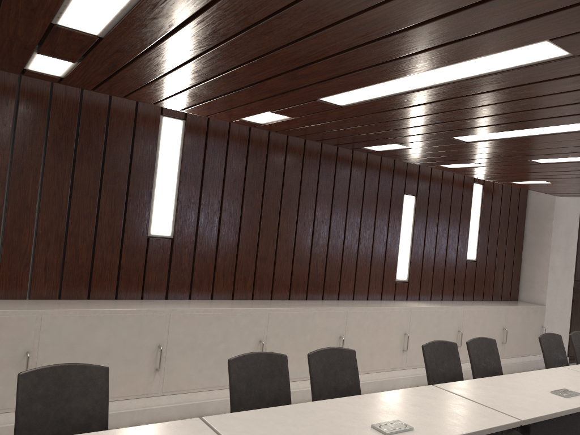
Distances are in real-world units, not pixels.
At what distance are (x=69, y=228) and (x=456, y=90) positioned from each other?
3031mm

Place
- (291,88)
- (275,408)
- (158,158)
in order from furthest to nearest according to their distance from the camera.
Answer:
(158,158) > (291,88) > (275,408)

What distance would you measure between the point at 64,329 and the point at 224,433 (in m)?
2.05

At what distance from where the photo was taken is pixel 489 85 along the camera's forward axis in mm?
2565

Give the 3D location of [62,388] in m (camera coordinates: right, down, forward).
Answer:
(-1.00, 0.75, 2.20)

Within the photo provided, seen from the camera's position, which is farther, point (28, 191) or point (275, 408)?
point (28, 191)

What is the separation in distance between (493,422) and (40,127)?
3629 millimetres

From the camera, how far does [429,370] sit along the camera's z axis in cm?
348

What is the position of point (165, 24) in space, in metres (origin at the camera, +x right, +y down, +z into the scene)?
(-0.54, -0.84, 2.17)

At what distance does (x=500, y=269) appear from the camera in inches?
285

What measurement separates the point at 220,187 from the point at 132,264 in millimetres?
1059

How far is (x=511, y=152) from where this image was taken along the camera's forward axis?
4261mm

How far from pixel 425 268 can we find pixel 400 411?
4.02 meters

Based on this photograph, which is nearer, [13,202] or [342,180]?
[13,202]

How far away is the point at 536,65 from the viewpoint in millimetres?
2231

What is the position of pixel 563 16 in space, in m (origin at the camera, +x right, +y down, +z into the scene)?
(0.94, -0.70, 1.73)

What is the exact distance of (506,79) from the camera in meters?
2.44

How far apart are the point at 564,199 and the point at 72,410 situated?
23.9 feet

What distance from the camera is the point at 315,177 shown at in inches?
209

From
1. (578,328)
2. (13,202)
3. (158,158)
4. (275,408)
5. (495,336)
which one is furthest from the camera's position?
(578,328)

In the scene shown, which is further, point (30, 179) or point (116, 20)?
point (30, 179)

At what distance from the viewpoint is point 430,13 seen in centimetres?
182

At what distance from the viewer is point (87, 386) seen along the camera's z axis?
2.26 m
